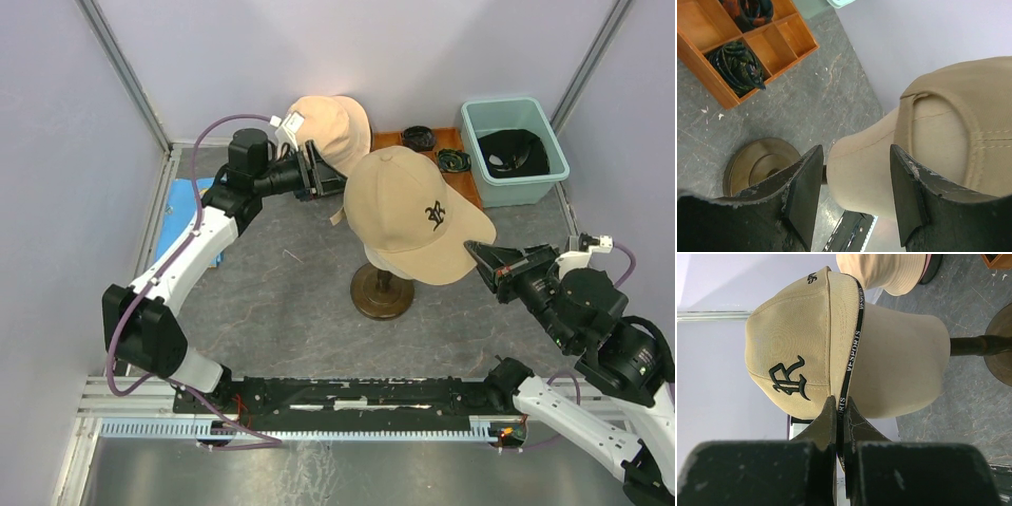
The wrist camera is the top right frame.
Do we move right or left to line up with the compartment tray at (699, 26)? Left.
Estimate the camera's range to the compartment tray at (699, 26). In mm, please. 360 mm.
